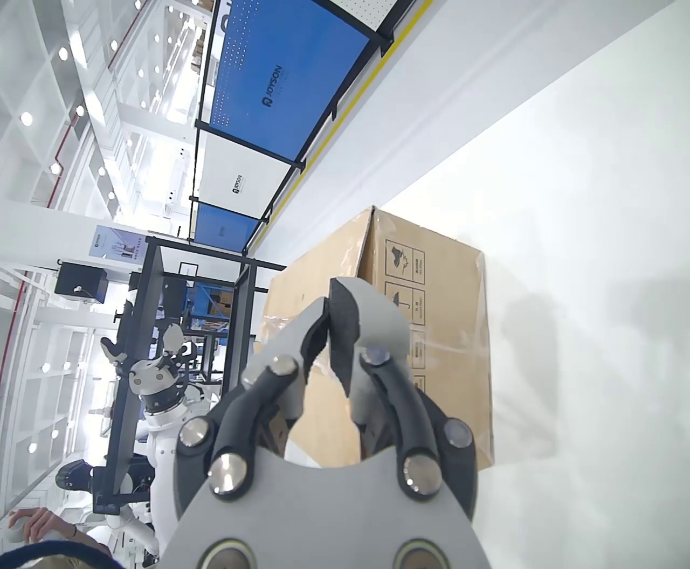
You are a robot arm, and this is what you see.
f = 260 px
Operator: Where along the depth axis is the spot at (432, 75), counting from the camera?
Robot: 55.2 inches.
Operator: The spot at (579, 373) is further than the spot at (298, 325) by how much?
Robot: 4.1 inches.
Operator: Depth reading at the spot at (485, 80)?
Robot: 42.6 inches.
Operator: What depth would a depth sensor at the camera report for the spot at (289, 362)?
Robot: 3.3 inches.
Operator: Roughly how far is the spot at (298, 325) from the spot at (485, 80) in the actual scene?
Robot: 59.4 inches.
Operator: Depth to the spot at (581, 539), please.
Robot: 7.1 inches.
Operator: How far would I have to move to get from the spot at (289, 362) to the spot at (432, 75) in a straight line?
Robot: 73.7 inches.
